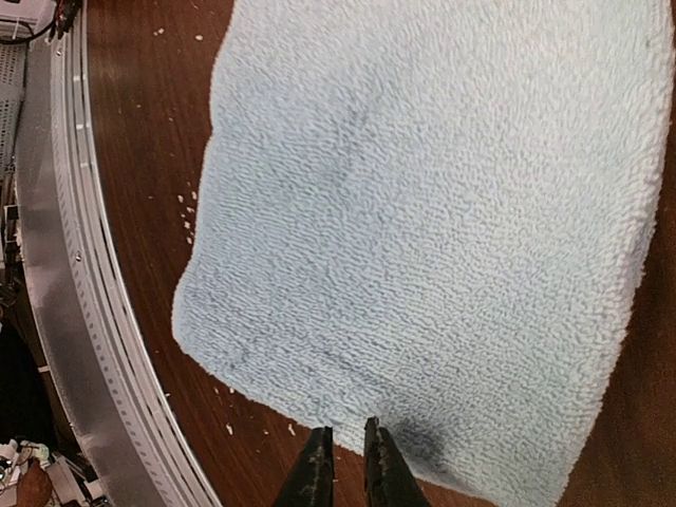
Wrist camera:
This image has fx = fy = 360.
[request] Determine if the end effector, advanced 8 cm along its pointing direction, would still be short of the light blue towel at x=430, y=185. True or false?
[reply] false
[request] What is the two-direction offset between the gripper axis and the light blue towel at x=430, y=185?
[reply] right 0.022 m; up 0.065 m
